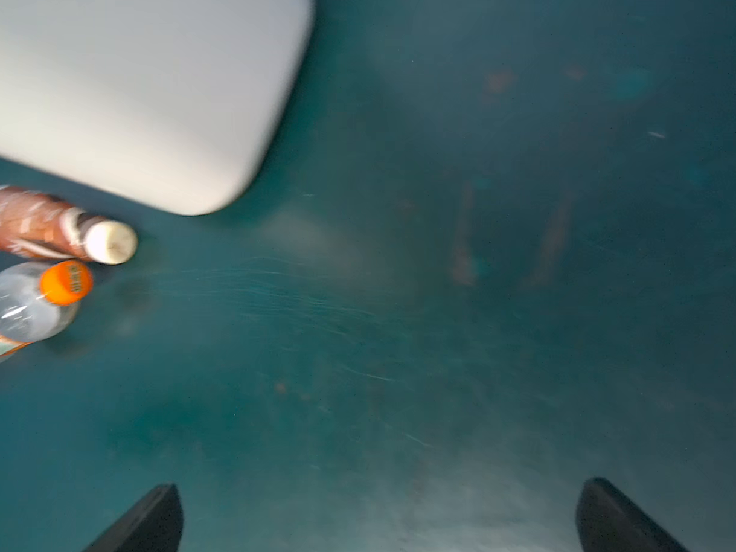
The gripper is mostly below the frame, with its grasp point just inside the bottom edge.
the white cap at x=110, y=238 distance from fingertips - 319 mm.
